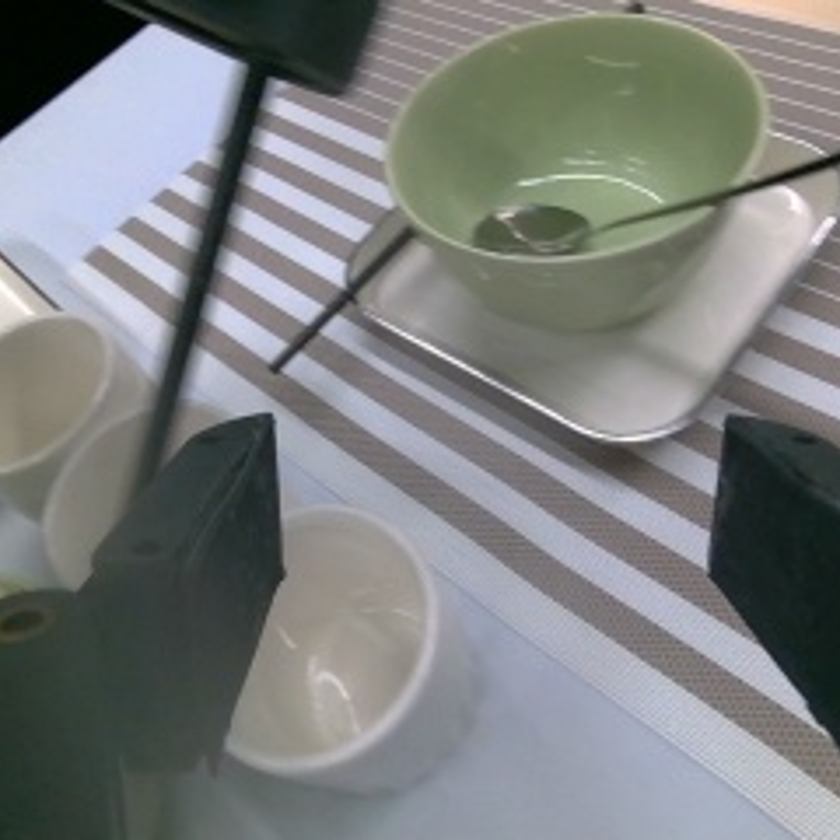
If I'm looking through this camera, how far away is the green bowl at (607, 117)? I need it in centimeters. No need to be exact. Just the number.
29
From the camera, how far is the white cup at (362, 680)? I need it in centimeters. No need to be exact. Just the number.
23
